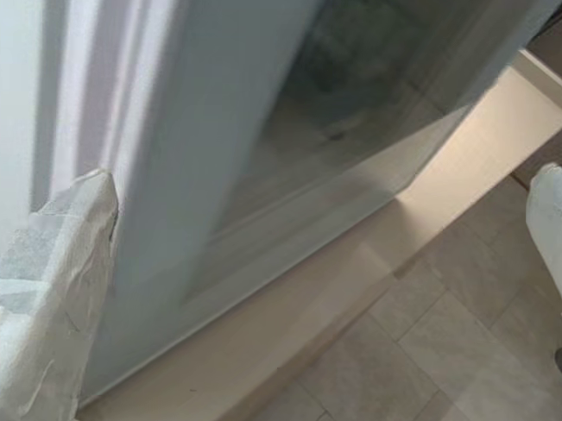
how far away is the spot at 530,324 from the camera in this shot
1788 mm
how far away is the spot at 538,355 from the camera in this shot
1738 mm
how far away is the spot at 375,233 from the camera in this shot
541 mm
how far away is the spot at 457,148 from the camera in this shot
687 mm
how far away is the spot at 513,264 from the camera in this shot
1898 mm
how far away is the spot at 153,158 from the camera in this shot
175 mm
